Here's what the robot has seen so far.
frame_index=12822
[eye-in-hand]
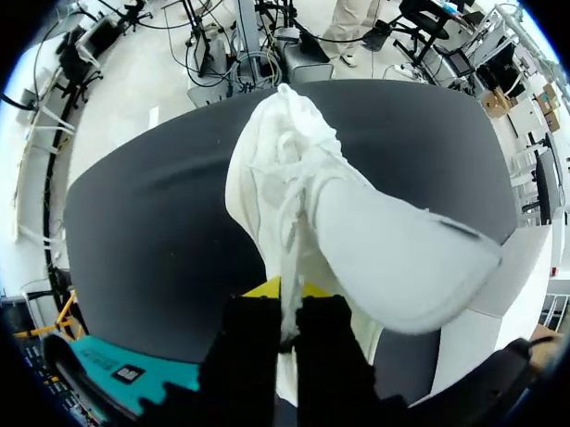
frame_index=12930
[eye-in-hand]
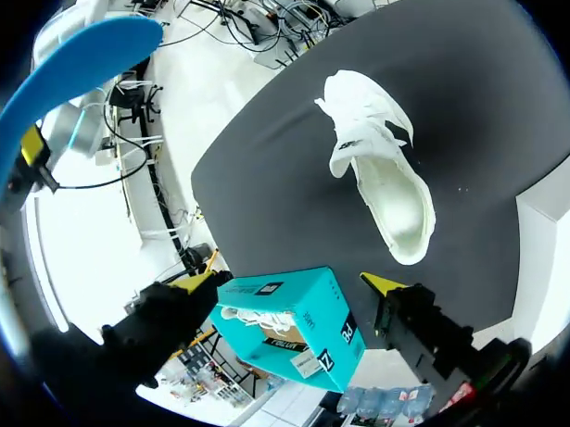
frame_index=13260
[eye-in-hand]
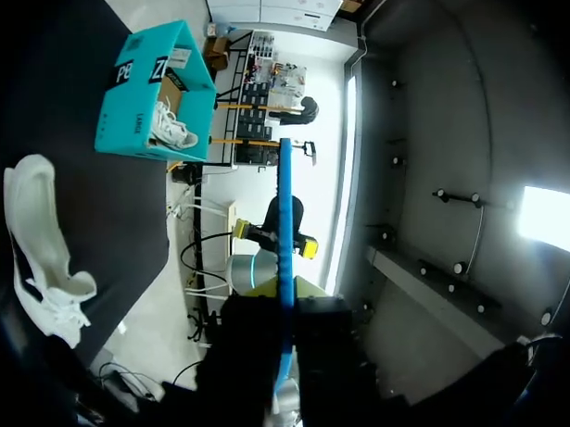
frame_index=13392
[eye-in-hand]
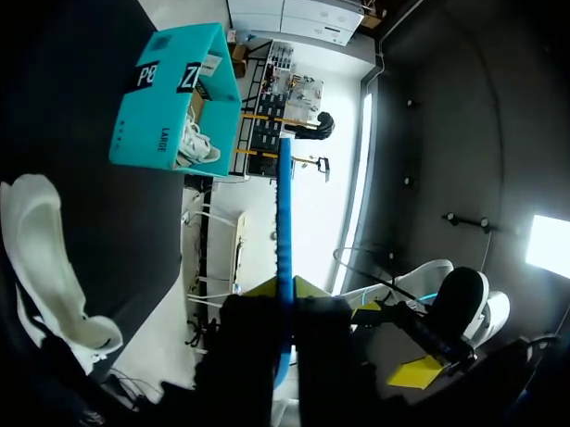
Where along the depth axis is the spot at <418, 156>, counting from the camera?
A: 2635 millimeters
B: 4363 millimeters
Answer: A: 2635 millimeters
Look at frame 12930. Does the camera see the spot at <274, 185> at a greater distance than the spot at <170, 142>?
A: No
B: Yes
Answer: A: No
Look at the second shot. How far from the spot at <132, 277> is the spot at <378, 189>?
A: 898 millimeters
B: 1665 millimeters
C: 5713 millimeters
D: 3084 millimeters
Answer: D: 3084 millimeters
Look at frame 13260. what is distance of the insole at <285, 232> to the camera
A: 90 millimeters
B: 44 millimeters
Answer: A: 90 millimeters
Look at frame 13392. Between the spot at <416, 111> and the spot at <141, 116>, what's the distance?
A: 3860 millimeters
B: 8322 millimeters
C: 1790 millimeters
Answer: A: 3860 millimeters
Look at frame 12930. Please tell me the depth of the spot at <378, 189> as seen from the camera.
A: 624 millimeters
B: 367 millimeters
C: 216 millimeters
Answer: C: 216 millimeters
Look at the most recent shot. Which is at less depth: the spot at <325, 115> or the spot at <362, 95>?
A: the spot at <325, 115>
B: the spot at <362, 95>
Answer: A: the spot at <325, 115>
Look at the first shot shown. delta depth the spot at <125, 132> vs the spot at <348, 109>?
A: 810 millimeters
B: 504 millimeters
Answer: A: 810 millimeters
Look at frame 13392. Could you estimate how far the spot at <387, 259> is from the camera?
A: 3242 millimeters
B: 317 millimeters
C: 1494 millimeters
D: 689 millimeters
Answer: A: 3242 millimeters
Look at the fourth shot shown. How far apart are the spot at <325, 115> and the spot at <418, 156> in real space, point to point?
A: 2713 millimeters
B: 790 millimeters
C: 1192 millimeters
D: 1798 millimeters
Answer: D: 1798 millimeters
